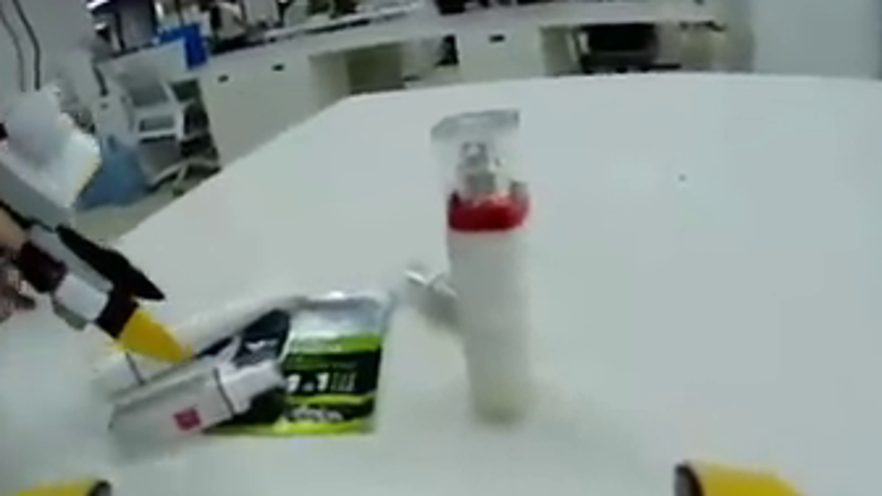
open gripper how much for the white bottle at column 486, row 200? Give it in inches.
About 1.5in
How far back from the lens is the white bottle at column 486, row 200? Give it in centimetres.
About 25.0cm
